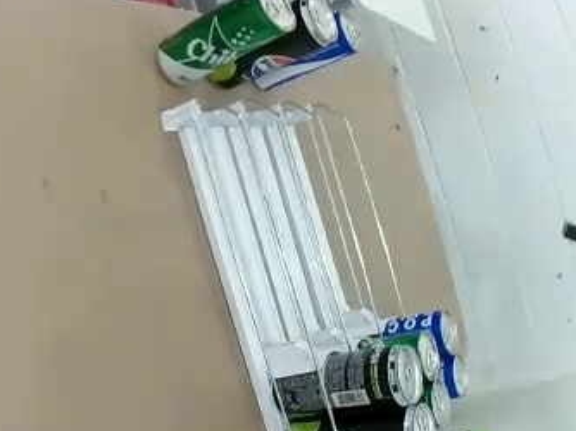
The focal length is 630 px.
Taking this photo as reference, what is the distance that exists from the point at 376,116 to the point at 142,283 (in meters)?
0.631

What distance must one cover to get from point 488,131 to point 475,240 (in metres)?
0.303

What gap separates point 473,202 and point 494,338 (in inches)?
15.59

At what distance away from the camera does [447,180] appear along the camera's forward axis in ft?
5.538

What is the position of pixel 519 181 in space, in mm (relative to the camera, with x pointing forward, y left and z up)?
(1586, -615, 96)

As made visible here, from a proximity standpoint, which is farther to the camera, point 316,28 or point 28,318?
point 316,28

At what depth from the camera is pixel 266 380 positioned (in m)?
0.579

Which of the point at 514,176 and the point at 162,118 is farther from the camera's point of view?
the point at 514,176

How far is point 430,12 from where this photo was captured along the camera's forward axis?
1.630 meters

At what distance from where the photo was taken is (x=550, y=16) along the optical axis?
1.465 m

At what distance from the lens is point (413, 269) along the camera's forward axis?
3.267 feet

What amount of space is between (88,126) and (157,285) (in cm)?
14.2

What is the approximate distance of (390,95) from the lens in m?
1.113

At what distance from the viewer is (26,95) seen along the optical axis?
1.433 ft

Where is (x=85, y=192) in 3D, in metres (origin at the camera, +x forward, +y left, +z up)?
(0.464, 0.155, 0.019)

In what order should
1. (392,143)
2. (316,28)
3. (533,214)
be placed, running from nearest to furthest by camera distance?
(316,28) → (392,143) → (533,214)

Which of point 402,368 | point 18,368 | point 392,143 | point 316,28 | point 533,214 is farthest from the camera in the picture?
point 533,214

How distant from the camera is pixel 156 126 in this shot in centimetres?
55.5

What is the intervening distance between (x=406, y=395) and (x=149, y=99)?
35.1 cm

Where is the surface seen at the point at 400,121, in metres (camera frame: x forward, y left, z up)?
(1.127, -0.206, 0.174)

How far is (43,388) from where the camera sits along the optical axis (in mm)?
386

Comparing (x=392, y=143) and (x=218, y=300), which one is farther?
(x=392, y=143)

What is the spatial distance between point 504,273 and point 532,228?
0.151 meters
